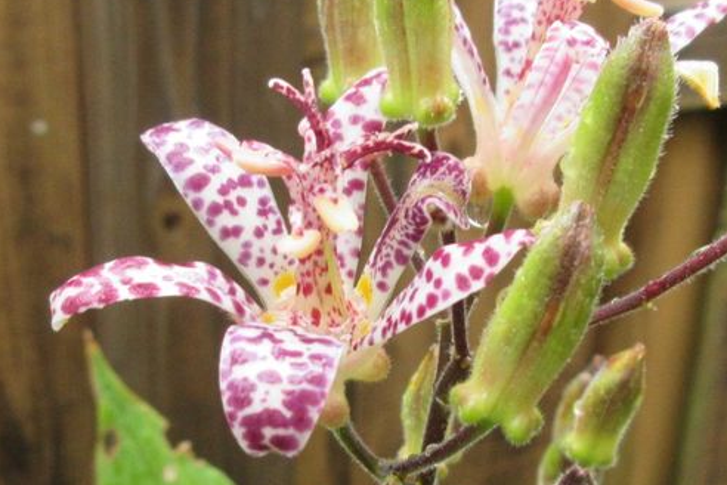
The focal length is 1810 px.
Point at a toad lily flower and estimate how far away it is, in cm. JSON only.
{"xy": [300, 258], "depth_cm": 19.7}
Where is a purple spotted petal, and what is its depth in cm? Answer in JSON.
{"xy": [148, 287], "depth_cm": 17.4}
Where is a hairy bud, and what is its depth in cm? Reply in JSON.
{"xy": [621, 133], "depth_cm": 17.5}
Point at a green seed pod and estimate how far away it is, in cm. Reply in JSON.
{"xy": [415, 11], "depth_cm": 18.2}
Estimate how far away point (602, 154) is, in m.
0.177
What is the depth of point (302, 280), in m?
0.203
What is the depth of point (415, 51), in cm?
18.4
